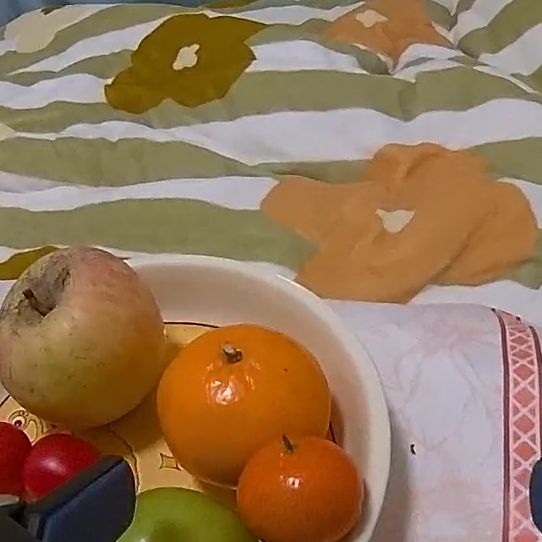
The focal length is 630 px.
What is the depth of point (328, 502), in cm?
17.3
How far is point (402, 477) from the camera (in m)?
0.23
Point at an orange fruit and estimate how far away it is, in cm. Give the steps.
Position in the image: (240, 385)
Edge pixels: (164, 440), (312, 356)
Span in the image = sqrt((312 - 164)**2 + (440 - 356)**2) = 170 px
True span ~ 5.9 cm
Distance = focal length * true span / span in the image = 630 * 5.9 / 170 = 21.9 cm
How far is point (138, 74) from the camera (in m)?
0.89
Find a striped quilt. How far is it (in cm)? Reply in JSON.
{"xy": [498, 142], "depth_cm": 66.8}
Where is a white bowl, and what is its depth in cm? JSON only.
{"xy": [198, 291], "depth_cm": 28.1}
